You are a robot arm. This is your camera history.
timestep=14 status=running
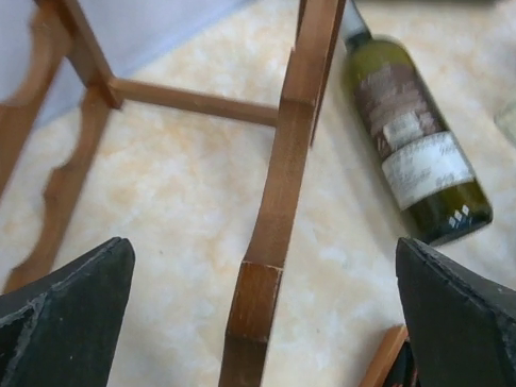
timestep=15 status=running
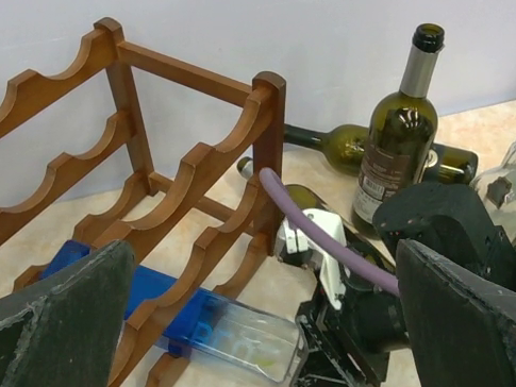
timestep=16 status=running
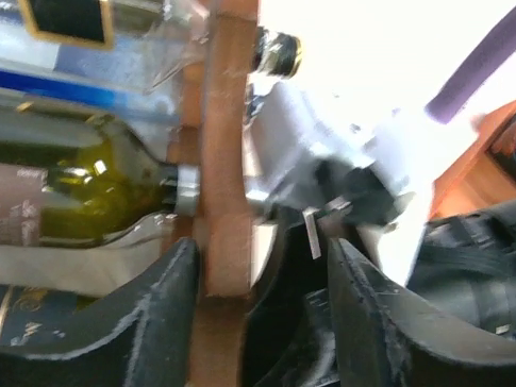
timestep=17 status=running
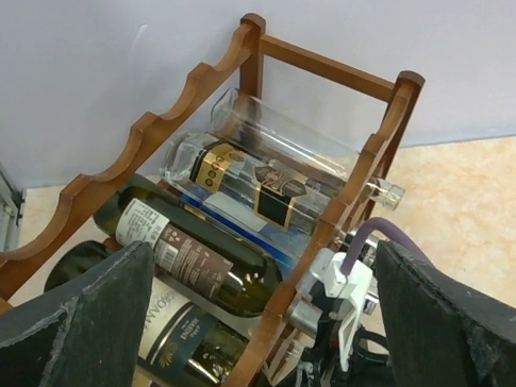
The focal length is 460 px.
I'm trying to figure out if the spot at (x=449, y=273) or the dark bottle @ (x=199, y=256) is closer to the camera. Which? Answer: dark bottle @ (x=199, y=256)
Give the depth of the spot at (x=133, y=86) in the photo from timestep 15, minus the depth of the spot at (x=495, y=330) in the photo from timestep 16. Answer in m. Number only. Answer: 0.374
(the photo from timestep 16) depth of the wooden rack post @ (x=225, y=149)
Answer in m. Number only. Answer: 0.151
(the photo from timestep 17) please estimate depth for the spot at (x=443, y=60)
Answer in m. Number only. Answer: 0.691
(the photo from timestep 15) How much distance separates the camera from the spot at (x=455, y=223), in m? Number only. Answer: 0.297
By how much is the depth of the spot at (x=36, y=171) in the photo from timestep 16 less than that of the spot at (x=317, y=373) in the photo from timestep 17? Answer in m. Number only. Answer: 0.127
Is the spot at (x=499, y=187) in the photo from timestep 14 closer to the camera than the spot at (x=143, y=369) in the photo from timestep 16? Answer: No.
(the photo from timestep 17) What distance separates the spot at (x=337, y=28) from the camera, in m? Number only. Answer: 0.618
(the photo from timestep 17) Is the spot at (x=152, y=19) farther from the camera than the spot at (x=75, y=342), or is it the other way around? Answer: spot at (x=152, y=19)
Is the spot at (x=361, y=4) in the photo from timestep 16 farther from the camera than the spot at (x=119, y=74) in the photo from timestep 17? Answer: No.
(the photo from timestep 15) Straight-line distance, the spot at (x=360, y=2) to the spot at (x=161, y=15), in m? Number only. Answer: 0.274
